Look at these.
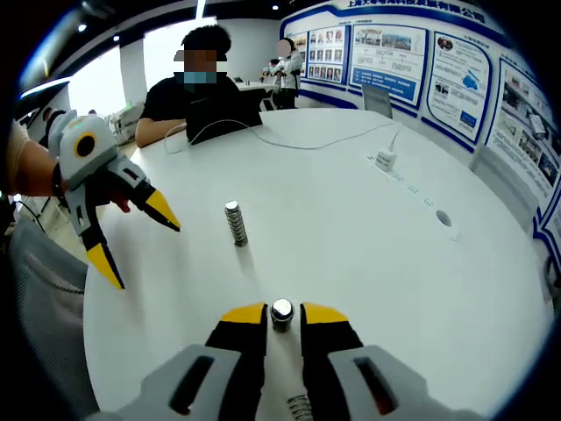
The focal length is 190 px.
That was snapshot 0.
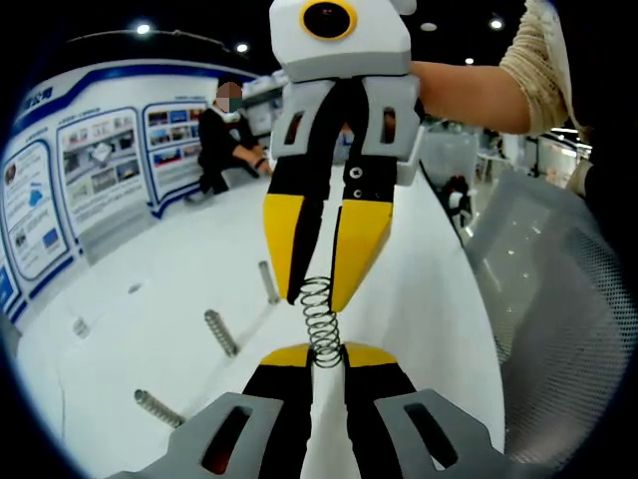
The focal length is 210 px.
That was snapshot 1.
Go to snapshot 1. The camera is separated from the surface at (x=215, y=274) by 33.4 cm.
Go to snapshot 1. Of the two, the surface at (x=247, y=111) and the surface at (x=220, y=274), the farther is the surface at (x=247, y=111).
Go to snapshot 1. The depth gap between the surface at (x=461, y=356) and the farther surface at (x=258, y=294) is 12.9 cm.
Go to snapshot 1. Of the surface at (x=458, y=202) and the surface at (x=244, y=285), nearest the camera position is the surface at (x=244, y=285).
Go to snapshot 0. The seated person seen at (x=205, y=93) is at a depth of 56.1 cm.
